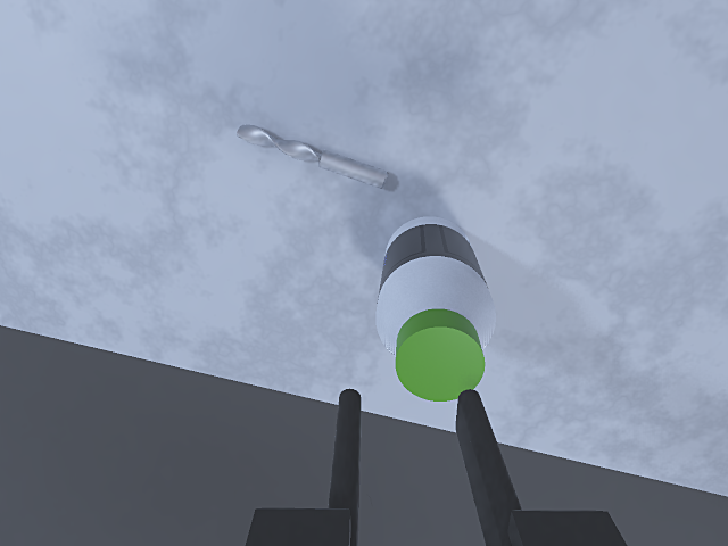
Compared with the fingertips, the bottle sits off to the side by 1.3 centimetres to the right.
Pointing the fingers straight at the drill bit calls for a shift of 3.3 centimetres to the left and 4.4 centimetres up.
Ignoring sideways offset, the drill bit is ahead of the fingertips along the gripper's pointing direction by 13.4 centimetres.
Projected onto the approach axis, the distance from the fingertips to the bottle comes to 4.8 centimetres.
